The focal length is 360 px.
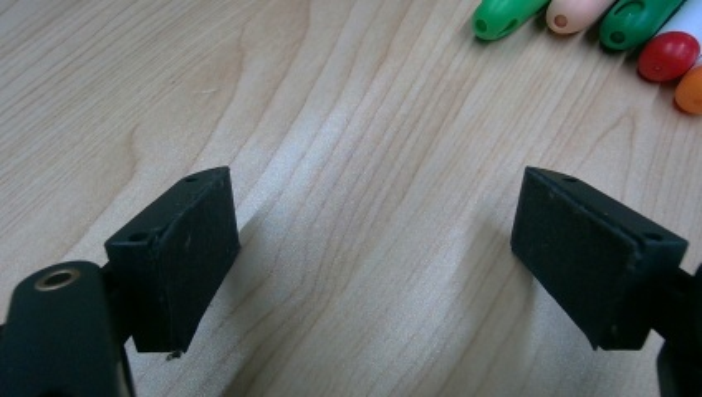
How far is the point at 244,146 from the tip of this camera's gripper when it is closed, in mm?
47

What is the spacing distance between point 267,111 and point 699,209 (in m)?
0.14

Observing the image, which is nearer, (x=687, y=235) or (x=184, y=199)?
(x=184, y=199)

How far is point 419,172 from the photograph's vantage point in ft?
0.36

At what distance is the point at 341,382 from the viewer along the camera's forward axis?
86 mm

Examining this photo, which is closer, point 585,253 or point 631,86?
point 585,253

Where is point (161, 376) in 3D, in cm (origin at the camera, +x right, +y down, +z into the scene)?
(-4.6, 4.3, 8.6)

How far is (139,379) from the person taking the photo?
0.09 m

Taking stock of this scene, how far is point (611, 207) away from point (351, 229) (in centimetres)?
6.1

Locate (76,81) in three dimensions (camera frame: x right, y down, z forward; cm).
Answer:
(-9.5, -4.1, 12.4)

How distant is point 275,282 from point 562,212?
6.9cm

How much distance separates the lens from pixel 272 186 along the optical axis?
0.11m

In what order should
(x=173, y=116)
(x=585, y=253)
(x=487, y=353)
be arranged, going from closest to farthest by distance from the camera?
(x=585, y=253) → (x=487, y=353) → (x=173, y=116)

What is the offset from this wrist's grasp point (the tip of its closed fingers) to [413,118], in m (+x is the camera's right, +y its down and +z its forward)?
(0.011, -0.028, 0.007)

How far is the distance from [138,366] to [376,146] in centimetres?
8.7

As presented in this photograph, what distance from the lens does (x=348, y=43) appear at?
0.13 m

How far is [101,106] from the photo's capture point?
11.9cm

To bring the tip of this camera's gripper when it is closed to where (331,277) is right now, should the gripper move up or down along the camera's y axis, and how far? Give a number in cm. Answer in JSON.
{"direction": "down", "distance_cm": 1.9}

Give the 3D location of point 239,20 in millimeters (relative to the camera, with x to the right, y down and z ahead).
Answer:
(-43, -68, 137)

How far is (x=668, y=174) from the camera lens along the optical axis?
4.35 inches

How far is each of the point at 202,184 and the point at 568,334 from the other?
95 millimetres

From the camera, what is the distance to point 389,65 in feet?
0.42

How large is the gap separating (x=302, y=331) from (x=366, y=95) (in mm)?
78

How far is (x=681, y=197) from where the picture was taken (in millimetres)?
107

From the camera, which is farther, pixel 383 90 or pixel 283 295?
pixel 383 90

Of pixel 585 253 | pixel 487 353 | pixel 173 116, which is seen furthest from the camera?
pixel 173 116

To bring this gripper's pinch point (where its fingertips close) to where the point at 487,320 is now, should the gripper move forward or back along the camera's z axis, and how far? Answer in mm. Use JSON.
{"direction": "back", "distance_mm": 19}
